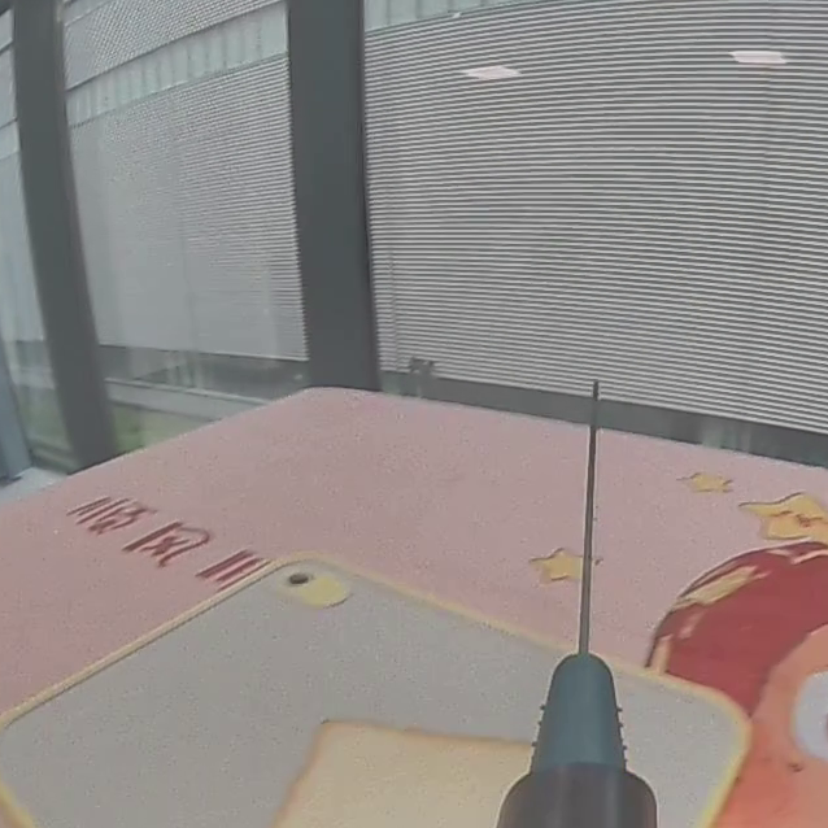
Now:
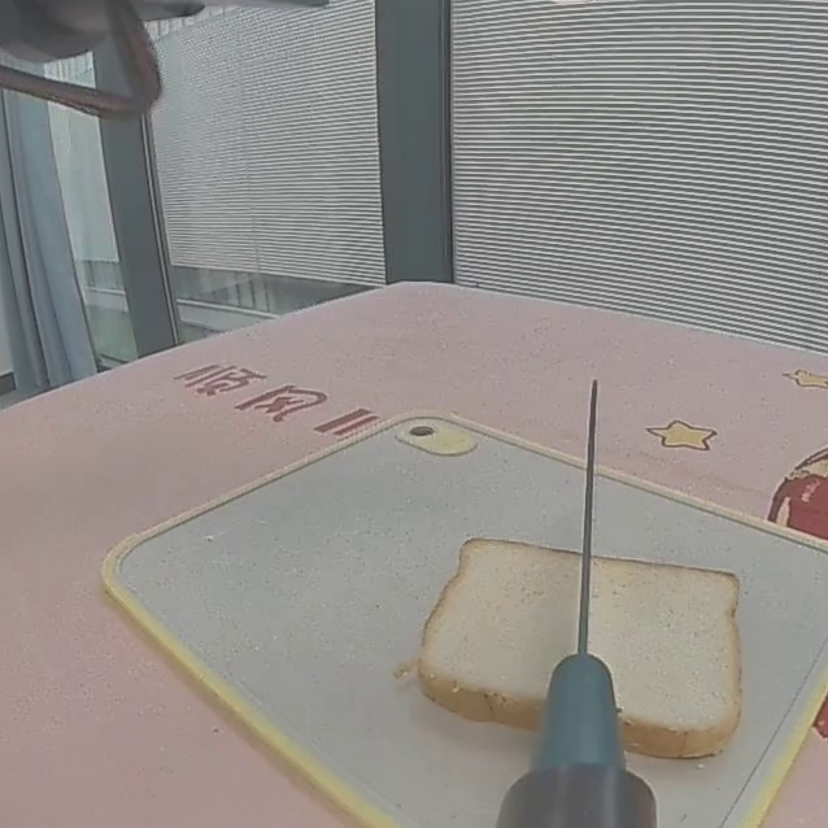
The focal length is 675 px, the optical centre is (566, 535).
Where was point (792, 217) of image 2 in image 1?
[709, 282]
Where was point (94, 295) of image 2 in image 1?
[25, 375]
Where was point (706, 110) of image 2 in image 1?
[620, 180]
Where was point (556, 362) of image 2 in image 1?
[449, 477]
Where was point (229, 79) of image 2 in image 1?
[154, 160]
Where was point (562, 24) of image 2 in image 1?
[485, 98]
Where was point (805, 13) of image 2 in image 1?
[719, 78]
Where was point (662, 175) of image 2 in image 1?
[580, 247]
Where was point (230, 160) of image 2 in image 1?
[157, 241]
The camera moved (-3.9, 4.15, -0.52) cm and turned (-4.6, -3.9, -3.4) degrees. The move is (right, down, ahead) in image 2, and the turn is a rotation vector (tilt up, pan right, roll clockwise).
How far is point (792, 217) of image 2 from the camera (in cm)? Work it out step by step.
In image 1: (709, 282)
Lens distortion: too large to triangulate
Depth by eye ≈ 116.2 cm
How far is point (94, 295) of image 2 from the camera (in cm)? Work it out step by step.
In image 1: (25, 375)
Lens distortion: too large to triangulate
Depth by eye ≈ 253.5 cm
